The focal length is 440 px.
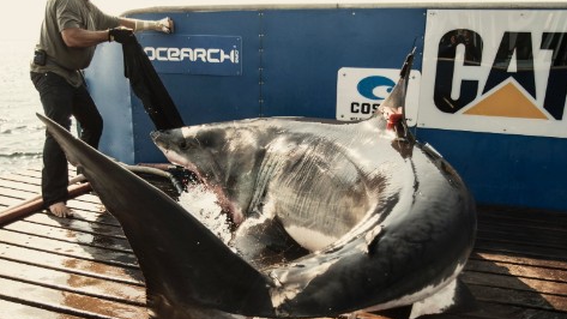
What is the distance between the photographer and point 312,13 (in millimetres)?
5812

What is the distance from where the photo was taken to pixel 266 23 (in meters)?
6.06

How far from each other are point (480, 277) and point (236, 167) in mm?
2377

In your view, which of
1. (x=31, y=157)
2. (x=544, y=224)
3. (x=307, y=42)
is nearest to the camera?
(x=544, y=224)

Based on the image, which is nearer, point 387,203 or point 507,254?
point 387,203

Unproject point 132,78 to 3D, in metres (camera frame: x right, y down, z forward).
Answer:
(-1.93, -1.04, 5.75)

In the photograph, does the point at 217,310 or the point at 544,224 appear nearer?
the point at 217,310

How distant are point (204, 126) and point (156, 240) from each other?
313 centimetres

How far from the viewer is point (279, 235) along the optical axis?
335 cm

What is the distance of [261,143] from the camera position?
13.6 ft

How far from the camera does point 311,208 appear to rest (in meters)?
3.17

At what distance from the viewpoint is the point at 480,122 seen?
539 centimetres

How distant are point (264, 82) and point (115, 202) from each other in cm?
468

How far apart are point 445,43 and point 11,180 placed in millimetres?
6499

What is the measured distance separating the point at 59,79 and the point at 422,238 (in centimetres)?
446

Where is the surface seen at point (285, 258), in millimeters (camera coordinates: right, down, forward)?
(19, 719, 3206)

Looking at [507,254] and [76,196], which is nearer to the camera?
[507,254]

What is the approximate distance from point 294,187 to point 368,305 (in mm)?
1725

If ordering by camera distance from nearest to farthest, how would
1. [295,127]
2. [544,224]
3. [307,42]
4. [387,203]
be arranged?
[387,203] < [295,127] < [544,224] < [307,42]

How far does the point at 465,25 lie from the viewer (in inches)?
205

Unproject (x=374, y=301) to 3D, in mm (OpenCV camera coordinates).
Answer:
(372, 579, 1784)

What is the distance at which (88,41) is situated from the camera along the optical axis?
15.9 feet

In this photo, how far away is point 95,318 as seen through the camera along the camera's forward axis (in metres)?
3.12
